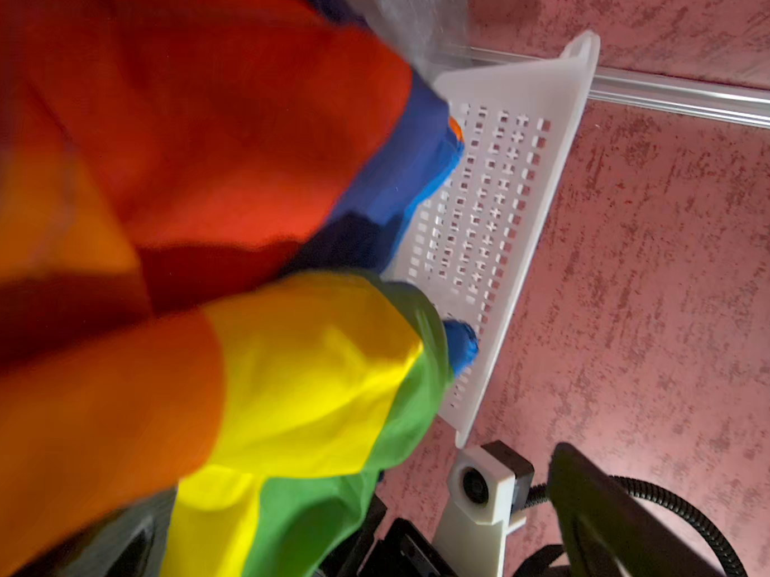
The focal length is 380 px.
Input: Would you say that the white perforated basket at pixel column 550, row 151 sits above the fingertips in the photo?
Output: Yes.
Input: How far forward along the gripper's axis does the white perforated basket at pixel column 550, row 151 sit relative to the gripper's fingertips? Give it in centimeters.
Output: 18.1 centimeters or so.
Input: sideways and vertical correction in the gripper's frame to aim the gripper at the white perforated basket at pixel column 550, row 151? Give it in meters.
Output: Move 0.124 meters to the right and 0.033 meters up.
